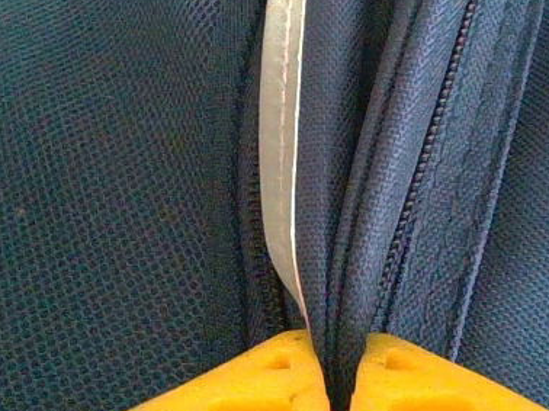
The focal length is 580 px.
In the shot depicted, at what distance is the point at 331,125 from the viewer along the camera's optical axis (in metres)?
0.10

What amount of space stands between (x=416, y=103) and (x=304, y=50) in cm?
2.1

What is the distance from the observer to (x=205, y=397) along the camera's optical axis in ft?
0.24

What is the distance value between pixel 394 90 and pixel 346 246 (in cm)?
2.7

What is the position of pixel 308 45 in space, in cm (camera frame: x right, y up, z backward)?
(0.6, 2.7, -9.5)

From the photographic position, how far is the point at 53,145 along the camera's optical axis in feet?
0.48

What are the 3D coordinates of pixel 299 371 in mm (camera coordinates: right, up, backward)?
(4, -22, -80)

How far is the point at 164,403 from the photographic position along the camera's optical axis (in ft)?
0.24

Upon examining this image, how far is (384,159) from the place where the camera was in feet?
0.30

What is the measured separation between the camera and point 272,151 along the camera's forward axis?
0.313ft

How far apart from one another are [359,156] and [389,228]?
0.01m

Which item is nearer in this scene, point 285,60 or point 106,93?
point 285,60

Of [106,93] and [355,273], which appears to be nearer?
[355,273]

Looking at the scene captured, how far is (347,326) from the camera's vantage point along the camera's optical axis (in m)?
0.09

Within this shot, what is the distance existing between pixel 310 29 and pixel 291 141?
0.065 ft

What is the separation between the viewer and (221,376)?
79 millimetres
